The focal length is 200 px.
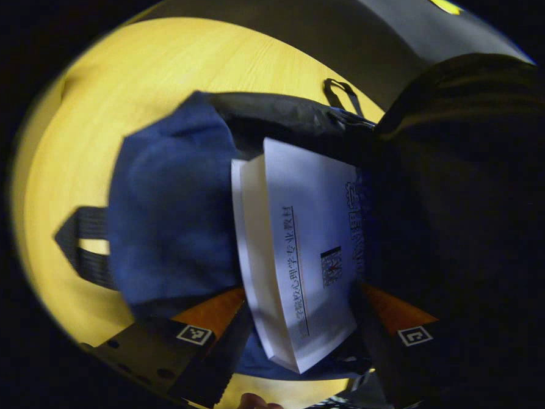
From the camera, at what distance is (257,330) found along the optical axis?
104 mm

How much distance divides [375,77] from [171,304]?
19.04 inches

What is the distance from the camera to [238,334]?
3.27 inches

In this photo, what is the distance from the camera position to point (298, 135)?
14.6cm

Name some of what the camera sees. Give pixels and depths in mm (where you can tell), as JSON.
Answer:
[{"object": "white book", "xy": [301, 254]}, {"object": "yellow wooden tabletop", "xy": [105, 96]}, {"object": "blue schoolbag", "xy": [173, 224], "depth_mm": 106}, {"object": "black strap", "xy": [82, 245]}]

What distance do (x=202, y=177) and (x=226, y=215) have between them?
32mm

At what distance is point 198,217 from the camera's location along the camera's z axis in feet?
0.38

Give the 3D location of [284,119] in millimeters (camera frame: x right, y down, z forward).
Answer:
(7, -74, 139)

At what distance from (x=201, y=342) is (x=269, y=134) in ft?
0.50

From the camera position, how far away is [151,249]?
9.8 centimetres

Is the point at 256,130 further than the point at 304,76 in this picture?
No

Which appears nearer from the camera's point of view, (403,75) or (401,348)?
(401,348)

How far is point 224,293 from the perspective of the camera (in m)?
0.11

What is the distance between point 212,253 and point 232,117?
107mm

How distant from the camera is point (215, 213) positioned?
12.0 centimetres

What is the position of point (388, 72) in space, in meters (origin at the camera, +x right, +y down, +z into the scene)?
(0.207, -0.307, 0.250)

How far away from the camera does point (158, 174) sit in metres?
0.10

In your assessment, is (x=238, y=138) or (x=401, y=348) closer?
(x=401, y=348)
